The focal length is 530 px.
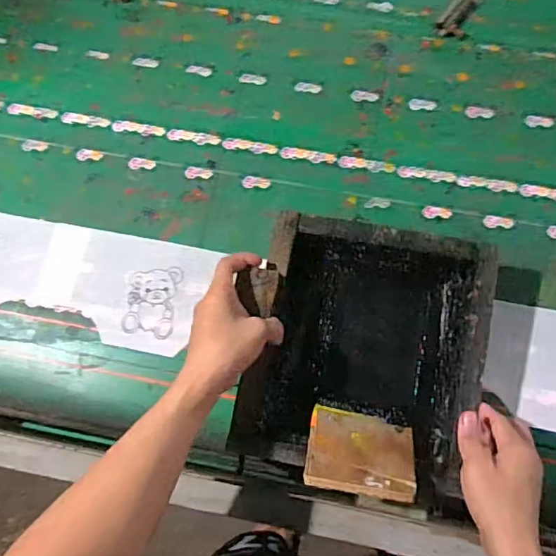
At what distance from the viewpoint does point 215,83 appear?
2.406 ft

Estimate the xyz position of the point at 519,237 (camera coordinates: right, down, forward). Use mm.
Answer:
(294, -49, 644)

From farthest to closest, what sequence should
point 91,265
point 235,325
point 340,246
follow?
point 91,265 → point 340,246 → point 235,325

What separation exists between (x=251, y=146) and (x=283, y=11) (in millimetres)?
217

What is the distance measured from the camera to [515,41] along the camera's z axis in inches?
28.53

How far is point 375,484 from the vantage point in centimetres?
47.8

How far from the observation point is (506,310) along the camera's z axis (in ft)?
2.011

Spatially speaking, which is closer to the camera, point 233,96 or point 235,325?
point 235,325

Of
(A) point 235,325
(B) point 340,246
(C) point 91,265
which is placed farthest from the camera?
(C) point 91,265

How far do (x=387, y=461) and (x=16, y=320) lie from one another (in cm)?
46.5

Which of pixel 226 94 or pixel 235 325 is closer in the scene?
pixel 235 325

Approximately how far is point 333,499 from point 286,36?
610 millimetres

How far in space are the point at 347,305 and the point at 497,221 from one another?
0.222 meters

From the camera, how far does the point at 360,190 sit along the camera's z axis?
26.62 inches

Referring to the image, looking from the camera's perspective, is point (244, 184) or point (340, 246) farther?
point (244, 184)

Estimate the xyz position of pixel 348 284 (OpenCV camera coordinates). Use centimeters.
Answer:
(8.0, 0.7, 60.3)

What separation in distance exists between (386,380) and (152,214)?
0.354 metres

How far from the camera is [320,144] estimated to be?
27.60 inches

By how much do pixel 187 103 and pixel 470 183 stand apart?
0.384 metres

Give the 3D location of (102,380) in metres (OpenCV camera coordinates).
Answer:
(-0.205, 0.120, 0.623)

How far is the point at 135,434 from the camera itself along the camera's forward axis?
441mm

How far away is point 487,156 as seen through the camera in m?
0.685

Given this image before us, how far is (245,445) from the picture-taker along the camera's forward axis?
0.561 metres
